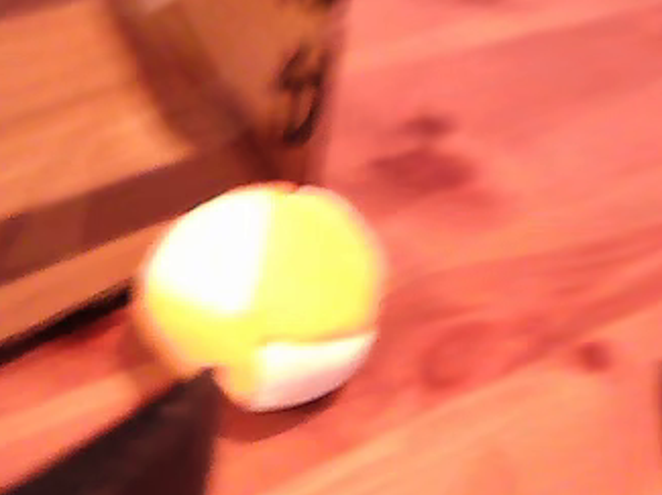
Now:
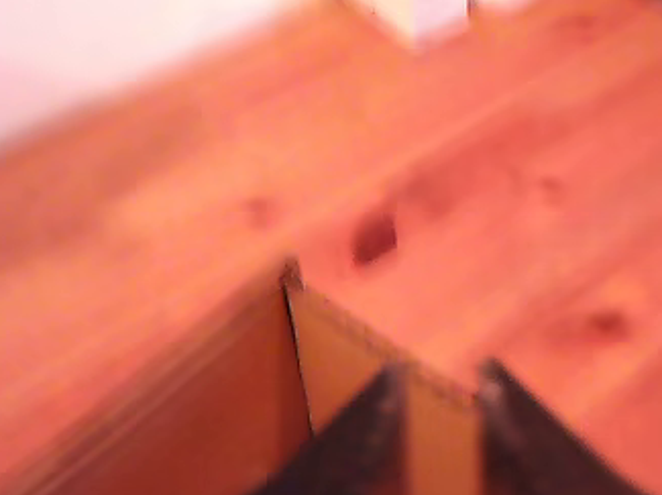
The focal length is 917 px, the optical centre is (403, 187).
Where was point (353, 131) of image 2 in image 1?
out of view
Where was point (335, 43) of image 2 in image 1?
out of view
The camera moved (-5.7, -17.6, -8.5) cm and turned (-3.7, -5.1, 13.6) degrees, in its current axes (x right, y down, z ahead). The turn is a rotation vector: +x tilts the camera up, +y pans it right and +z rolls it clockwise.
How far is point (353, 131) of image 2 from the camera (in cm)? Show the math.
In image 1: out of view, so can't triangulate
Estimated depth ≈ 57.7 cm
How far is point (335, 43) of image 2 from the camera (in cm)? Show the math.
In image 1: out of view, so can't triangulate
Estimated depth ≈ 64.1 cm
